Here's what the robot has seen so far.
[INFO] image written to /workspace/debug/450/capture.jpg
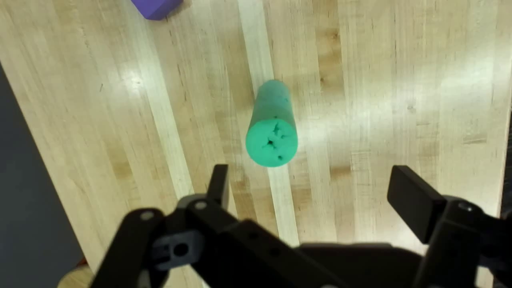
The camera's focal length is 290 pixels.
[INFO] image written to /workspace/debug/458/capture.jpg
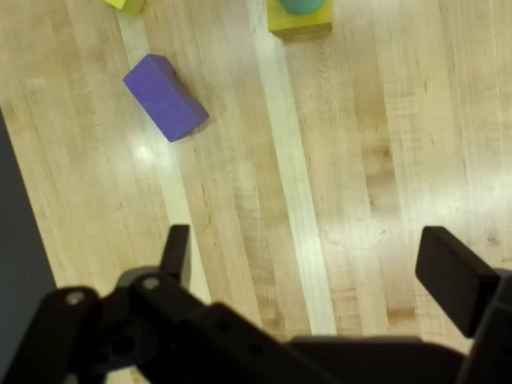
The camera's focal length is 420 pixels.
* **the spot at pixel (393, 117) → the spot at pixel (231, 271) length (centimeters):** 22.8
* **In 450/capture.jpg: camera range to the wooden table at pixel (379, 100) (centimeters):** 34.5
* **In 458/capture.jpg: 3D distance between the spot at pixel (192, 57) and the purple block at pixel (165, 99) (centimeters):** 5.8
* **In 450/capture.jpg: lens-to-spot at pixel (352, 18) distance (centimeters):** 31.8
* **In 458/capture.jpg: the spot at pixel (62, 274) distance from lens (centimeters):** 50.8
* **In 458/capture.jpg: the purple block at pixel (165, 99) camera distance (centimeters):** 38.3
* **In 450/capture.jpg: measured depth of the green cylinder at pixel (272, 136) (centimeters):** 20.8
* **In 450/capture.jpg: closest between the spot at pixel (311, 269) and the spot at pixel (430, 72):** spot at pixel (311, 269)
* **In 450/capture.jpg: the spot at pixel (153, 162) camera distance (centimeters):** 40.0
